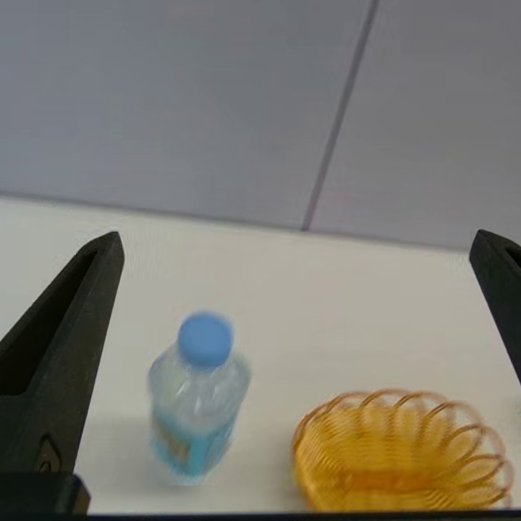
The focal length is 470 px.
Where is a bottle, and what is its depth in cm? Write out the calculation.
Location: (198, 373)
Edge pixels: (148, 382), (237, 411)
Apparent span = √((237 − 148)² + (411 − 382)²) = 94 px
True span ≈ 6.2 cm
Distance from the camera = focal length × true span ÷ apparent span = 470 × 6.2 ÷ 94 = 31.0 cm
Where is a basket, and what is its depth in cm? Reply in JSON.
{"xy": [397, 449], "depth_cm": 41.9}
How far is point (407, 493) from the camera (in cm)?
39.5
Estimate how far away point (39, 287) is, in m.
0.495
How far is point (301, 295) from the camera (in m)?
0.553
